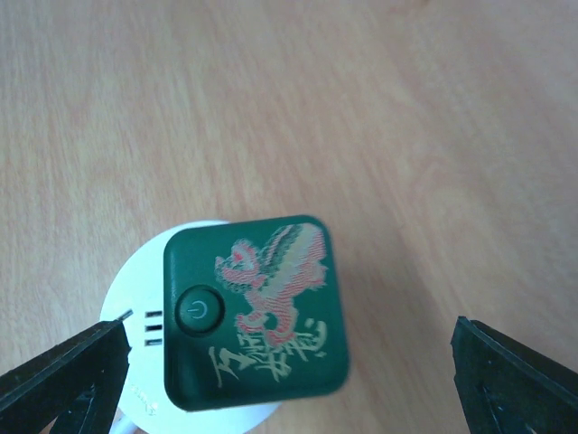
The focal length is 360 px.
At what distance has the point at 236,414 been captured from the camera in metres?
0.151

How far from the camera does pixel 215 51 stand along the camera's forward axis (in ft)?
0.836

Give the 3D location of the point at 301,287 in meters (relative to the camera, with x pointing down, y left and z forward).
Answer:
(0.022, -0.005, 0.110)

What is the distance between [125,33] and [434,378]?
307 mm

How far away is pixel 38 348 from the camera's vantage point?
19.3 cm

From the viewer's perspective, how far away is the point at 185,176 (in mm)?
223

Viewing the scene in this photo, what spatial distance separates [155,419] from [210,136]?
0.526 feet

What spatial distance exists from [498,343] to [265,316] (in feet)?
0.200

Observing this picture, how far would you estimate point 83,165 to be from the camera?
0.230 meters

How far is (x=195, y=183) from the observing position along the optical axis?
0.220 meters

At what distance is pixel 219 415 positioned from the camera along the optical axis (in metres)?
0.151

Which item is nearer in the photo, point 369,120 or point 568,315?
point 568,315

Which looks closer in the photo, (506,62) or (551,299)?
(551,299)

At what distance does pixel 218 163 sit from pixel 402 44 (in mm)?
153

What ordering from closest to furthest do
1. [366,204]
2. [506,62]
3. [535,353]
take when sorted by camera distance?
[535,353] < [366,204] < [506,62]

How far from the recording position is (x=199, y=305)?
0.352 ft

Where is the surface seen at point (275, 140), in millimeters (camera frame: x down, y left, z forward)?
(-47, 7, 227)

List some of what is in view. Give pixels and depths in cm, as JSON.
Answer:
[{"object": "dark green square plug", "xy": [256, 310], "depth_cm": 10.8}, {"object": "round white socket", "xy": [137, 303], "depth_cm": 16.9}]
